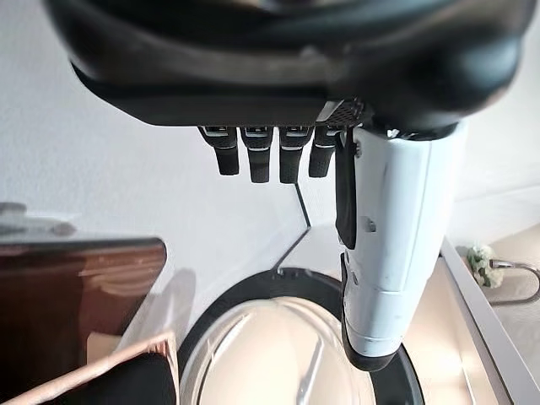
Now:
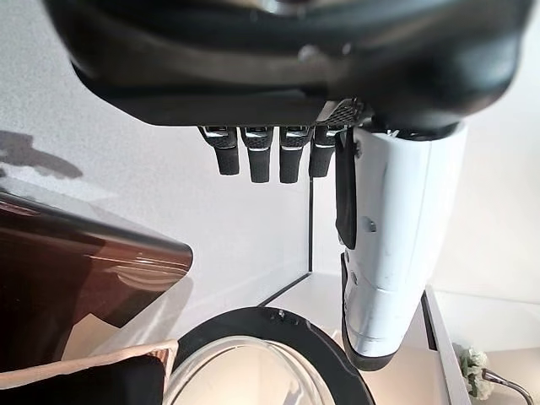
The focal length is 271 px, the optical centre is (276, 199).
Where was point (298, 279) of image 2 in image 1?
[298, 239]
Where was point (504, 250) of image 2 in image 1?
[484, 144]
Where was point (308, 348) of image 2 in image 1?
[314, 293]
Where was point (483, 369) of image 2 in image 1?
[490, 260]
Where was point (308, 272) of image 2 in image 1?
[307, 227]
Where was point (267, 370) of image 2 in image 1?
[279, 327]
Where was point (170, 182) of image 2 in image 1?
[132, 183]
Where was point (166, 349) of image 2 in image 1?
[164, 341]
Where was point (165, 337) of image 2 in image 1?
[186, 330]
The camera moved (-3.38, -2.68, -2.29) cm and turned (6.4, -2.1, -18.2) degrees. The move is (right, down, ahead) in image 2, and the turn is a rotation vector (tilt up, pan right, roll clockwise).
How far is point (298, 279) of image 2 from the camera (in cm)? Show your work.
Match in image 1: (298, 239)
Lens distortion: small
Corrected for the turn = (298, 239) rotated by (-6.4, 2.1, 18.2) degrees = (290, 277)
Disparity in x = 290 − 298 = -8 px, too small to triangulate
Estimated depth ≈ 153.0 cm
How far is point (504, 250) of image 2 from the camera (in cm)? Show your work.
Match in image 1: (484, 144)
Lens distortion: small
Corrected for the turn = (484, 144) rotated by (-6.4, 2.1, 18.2) degrees = (502, 244)
Disparity in y = 244 − 250 = -6 px, too small to triangulate
Estimated depth ≈ 115.1 cm
